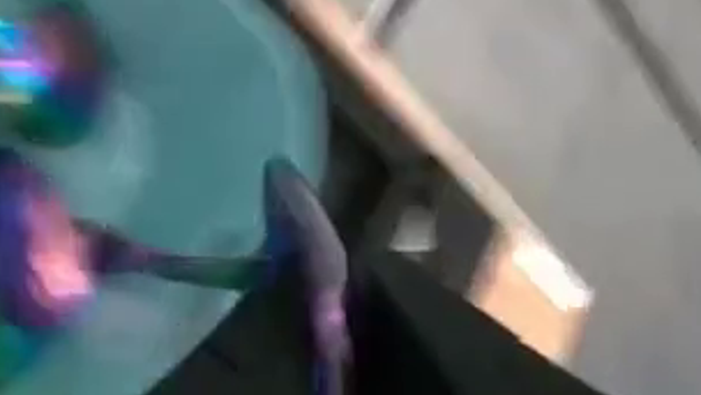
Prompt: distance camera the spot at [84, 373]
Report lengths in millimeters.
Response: I'd say 214 millimeters.

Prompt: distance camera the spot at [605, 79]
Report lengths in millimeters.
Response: I'd say 2118 millimeters.

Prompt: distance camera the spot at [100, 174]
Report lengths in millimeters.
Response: I'd say 248 millimeters.

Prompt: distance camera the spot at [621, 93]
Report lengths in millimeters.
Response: I'd say 2173 millimeters.

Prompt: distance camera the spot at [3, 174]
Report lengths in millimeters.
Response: I'd say 223 millimeters.

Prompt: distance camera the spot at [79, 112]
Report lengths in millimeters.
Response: I'd say 235 millimeters.

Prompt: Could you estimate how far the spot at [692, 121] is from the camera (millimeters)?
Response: It's about 2465 millimeters away.

